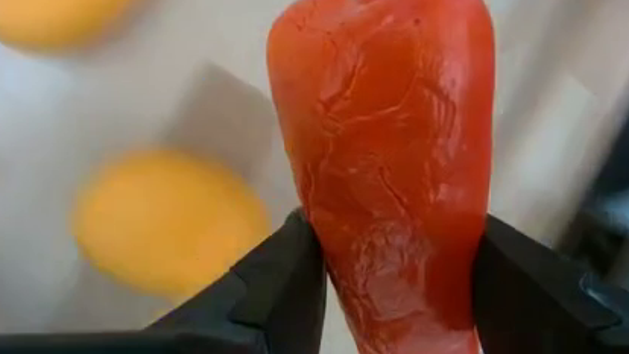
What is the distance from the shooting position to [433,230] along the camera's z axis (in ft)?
0.28

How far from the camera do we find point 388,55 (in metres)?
0.07

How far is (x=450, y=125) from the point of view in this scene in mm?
79

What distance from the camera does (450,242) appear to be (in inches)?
3.48

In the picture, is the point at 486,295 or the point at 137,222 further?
the point at 137,222

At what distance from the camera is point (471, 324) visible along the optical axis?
0.10 m

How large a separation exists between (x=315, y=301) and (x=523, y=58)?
23.7cm

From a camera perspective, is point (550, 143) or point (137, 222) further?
point (550, 143)

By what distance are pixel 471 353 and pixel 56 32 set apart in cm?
16.3

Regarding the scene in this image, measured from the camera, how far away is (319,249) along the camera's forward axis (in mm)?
91

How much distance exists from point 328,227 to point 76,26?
0.13m

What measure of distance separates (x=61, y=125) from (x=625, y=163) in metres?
0.33

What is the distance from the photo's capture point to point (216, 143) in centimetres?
23.1

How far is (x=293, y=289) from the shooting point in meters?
0.07

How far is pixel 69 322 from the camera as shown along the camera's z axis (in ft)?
0.75

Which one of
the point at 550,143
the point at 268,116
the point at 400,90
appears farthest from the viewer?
the point at 550,143

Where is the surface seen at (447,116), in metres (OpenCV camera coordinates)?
(0.022, -0.010, 0.078)

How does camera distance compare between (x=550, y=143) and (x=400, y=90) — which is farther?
(x=550, y=143)

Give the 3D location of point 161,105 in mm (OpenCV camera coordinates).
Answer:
(-67, -32, 221)

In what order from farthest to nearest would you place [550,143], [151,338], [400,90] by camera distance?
[550,143] > [400,90] > [151,338]

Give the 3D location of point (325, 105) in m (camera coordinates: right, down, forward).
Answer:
(0.002, -0.012, 0.080)

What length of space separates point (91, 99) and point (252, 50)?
0.235 feet

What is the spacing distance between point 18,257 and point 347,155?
190mm
